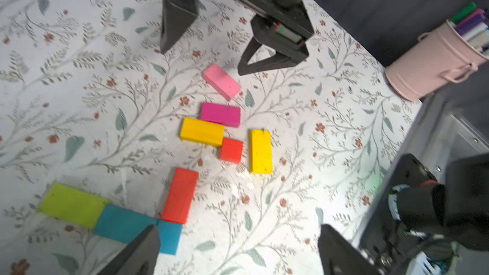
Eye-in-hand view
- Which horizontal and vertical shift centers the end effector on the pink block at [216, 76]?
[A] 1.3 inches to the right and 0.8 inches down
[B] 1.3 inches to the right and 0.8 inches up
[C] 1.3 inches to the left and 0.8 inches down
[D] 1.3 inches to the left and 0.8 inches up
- D
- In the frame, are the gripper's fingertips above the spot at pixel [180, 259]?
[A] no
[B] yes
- B
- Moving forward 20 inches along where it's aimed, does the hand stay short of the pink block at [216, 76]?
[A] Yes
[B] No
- B
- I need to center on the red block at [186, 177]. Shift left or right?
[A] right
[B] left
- B
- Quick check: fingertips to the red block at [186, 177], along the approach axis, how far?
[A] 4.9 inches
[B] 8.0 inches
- A
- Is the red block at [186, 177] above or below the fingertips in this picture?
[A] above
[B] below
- A
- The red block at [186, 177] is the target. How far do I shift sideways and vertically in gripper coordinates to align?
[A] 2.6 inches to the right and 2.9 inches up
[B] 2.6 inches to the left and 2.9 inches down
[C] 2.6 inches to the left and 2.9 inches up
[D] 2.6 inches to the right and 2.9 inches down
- B
